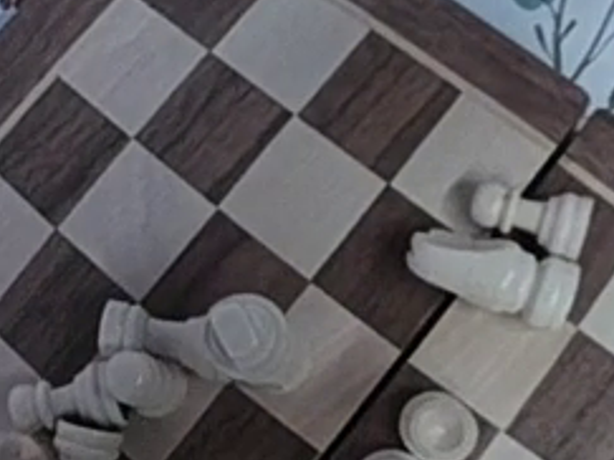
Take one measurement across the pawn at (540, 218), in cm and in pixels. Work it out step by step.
Actual span ~ 2.7 cm
Endpoints: (474, 201), (586, 230)
Apparent span = sqrt((586 - 474)**2 + (230 - 201)**2) = 116 px
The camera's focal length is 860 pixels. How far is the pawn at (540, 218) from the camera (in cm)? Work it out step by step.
Depth = focal length * actual span / apparent span = 860 * 2.7 / 116 = 20.0 cm
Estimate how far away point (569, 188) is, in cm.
21.2
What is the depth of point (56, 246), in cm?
20.4
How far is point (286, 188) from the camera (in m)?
0.210
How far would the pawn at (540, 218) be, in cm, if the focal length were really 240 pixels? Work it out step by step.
Depth = focal length * actual span / apparent span = 240 * 2.7 / 116 = 5.6 cm
